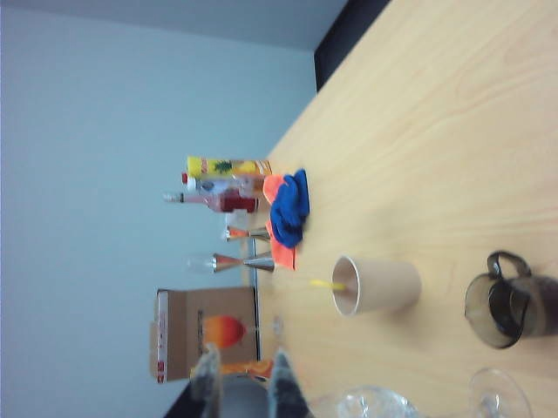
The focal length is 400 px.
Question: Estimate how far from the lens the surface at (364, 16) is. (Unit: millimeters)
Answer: 2230 millimeters

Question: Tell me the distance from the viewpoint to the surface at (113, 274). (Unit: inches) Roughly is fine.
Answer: 75 inches

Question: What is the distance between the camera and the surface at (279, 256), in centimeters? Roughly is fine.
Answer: 99 centimeters

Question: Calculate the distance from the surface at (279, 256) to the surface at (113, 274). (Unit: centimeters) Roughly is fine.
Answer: 124 centimeters

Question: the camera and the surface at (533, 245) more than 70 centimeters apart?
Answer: nope

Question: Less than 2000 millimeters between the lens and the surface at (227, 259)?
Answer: yep

